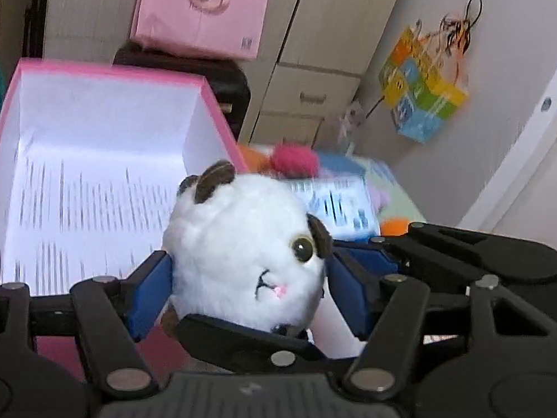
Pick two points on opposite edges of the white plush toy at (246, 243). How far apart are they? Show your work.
True size ≈ 5.0 cm
Edge pixels: (233, 323), (258, 174)
Size in the image = sqrt((258 - 233)^2 + (323 - 174)^2) = 151 px
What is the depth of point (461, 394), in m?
0.051
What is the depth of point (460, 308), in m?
0.086
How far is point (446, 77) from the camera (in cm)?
97.8
